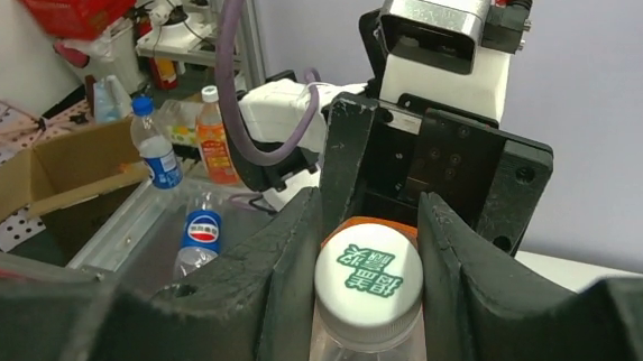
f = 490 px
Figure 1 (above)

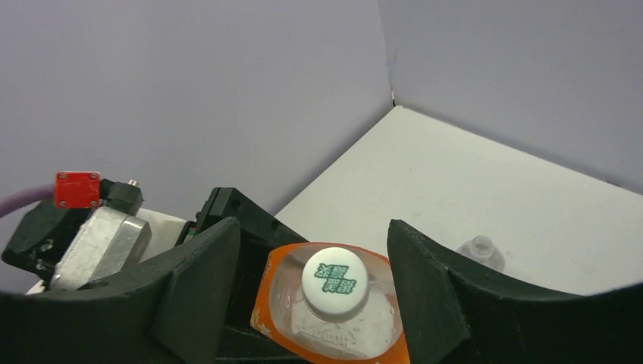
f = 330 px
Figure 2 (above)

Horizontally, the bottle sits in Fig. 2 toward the right.
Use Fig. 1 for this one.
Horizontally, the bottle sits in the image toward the left.
